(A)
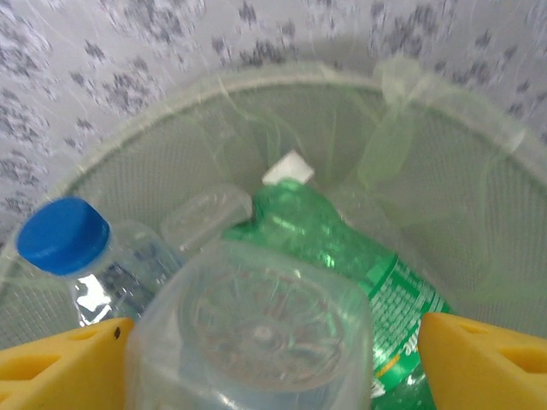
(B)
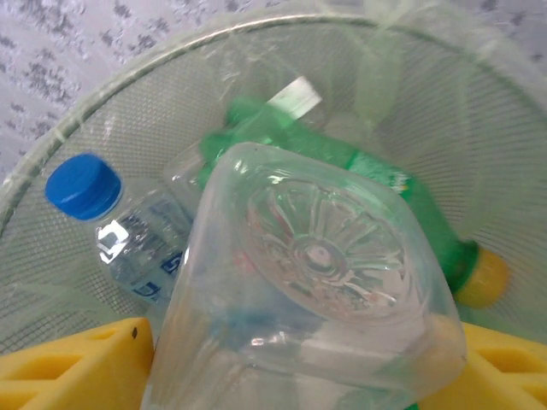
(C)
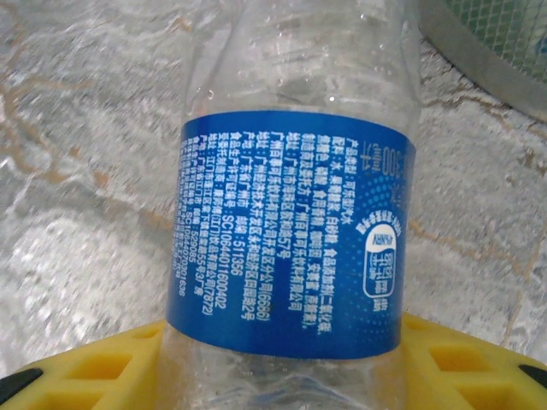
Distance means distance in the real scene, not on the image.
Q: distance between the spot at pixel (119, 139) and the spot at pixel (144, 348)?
73 mm

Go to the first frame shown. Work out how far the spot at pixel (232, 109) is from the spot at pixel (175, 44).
100 mm

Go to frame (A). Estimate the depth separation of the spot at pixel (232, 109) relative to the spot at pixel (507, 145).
51 mm

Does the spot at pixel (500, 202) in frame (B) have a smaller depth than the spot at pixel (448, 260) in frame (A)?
yes

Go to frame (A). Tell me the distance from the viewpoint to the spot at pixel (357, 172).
208 mm

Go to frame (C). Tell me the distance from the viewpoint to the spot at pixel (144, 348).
71 mm

